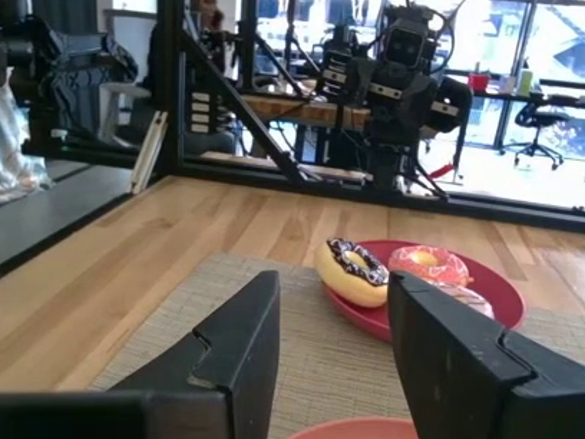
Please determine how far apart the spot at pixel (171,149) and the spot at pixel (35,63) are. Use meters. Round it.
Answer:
0.26
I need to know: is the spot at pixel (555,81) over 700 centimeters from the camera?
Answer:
no
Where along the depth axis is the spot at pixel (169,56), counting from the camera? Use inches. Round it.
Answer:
29
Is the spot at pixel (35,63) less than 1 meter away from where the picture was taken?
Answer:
yes
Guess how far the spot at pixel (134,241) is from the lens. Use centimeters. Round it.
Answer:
55
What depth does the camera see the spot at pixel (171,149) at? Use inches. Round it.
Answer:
31
